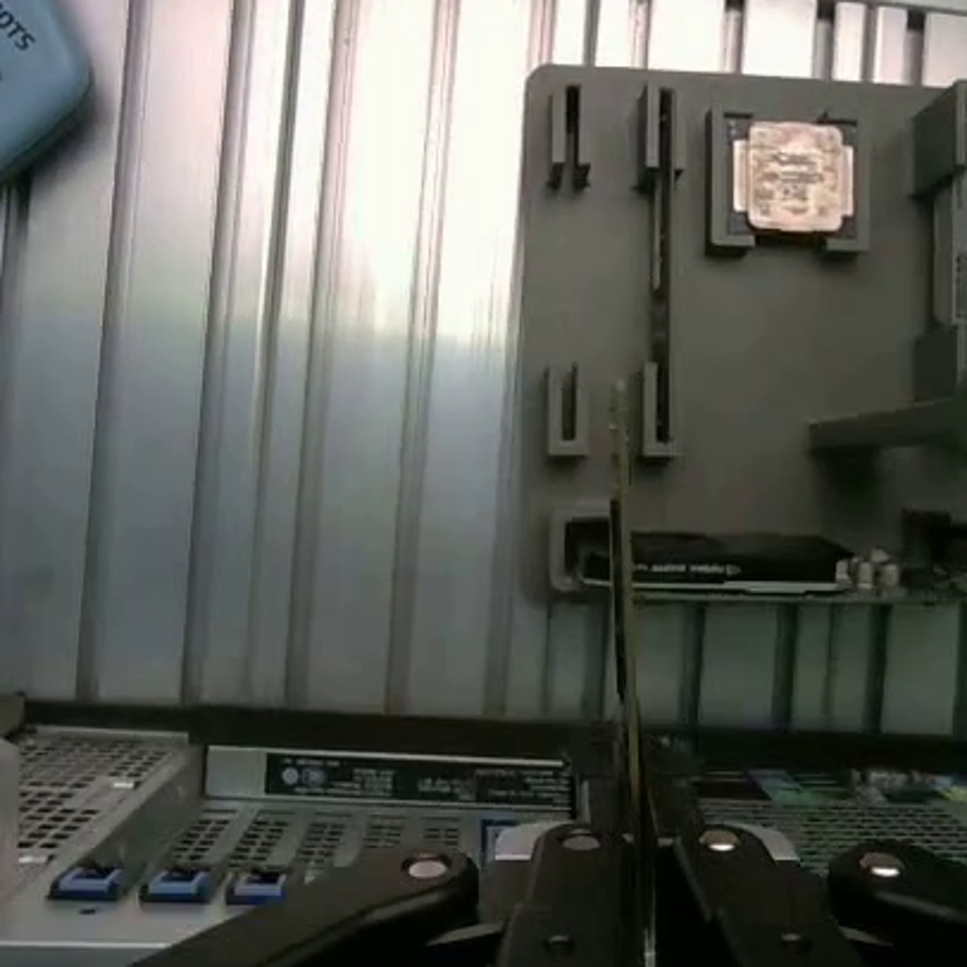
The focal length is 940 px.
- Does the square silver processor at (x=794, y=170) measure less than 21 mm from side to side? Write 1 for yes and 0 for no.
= 0
